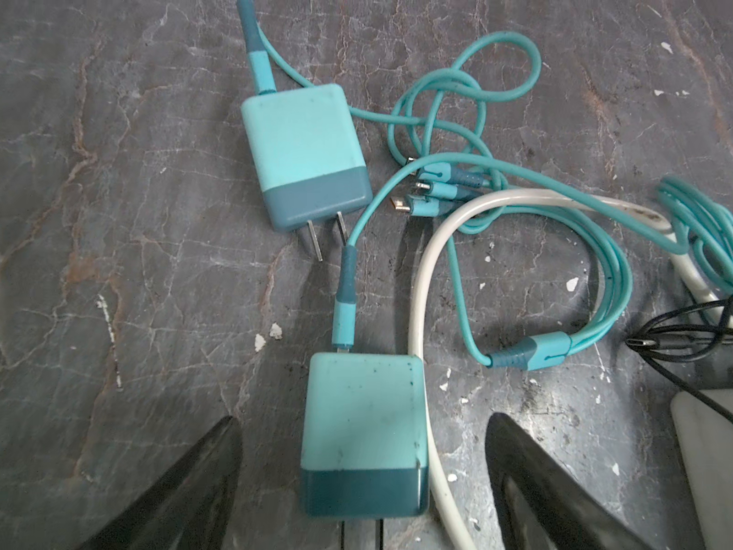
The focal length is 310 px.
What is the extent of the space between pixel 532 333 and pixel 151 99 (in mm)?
206

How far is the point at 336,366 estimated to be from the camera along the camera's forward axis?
4.17 inches

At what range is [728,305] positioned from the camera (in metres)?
0.143

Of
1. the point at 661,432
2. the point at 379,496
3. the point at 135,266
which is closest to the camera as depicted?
the point at 379,496

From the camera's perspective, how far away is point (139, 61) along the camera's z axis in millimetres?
142

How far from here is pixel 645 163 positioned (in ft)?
0.614

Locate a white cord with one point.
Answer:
(421, 286)

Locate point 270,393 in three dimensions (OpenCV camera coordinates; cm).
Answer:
(-3.7, 4.2, 12.2)

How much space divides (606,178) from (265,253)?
0.640 ft

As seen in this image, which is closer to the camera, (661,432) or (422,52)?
(661,432)

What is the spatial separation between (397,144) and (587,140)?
0.120 meters

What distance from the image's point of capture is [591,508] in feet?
0.202

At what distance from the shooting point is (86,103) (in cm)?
13.3

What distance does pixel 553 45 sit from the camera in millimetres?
197

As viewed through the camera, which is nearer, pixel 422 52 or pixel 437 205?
pixel 437 205

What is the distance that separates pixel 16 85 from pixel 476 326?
226mm

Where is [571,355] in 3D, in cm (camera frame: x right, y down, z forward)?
(9.8, 3.6, 14.9)

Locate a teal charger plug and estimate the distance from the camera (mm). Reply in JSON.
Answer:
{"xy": [363, 428], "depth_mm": 103}

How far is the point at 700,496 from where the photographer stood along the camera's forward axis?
14.0 centimetres
